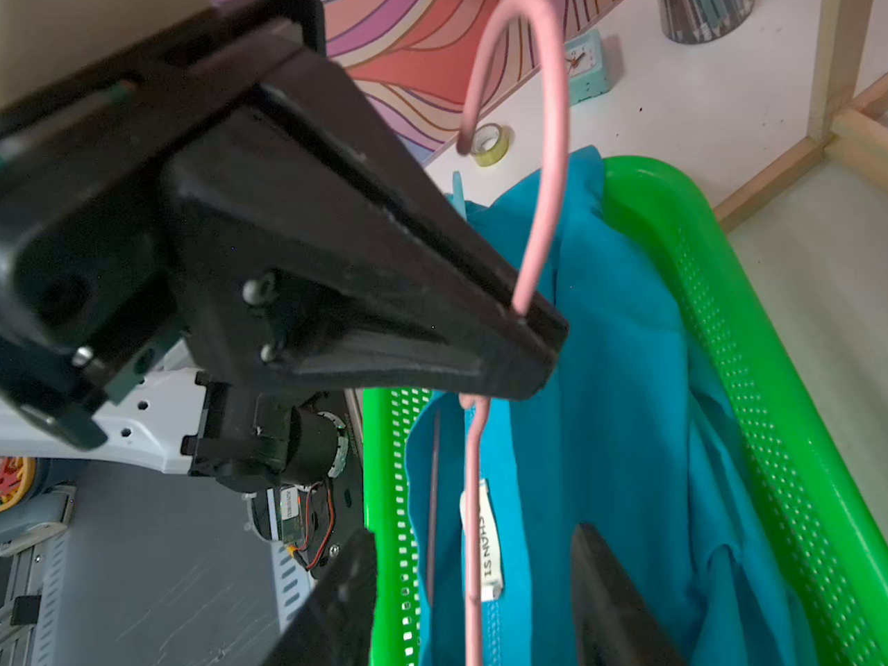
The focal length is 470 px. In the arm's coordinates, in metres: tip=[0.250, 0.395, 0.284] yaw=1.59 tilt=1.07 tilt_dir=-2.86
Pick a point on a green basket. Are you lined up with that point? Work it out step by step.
Green basket: at (880, 651)
Going straight down, the gripper lands at: (647, 578)
Gap right in the picture ≈ 0.092 m
Gap up in the picture ≈ -0.025 m
Picture right, in the arm's axes = (cos(yaw), sin(yaw)) = (cos(1.59), sin(1.59)) = (-0.019, 1.000)
Picture up, in the arm's axes = (-sin(yaw), cos(yaw)) = (-1.000, -0.019)
Move = gap right · picture right + gap up · picture up = 0.092 · (-0.019, 1.000) + (-0.025) · (-1.000, -0.019) = (0.023, 0.092) m
Goal = tip + move = (0.250, 0.395) + (0.023, 0.092) = (0.273, 0.487) m
Length of the move = √(0.023² + 0.092²) = 0.095 m
Lined up (within 0.02 m)? 0.095 ≥ 0.02, so no
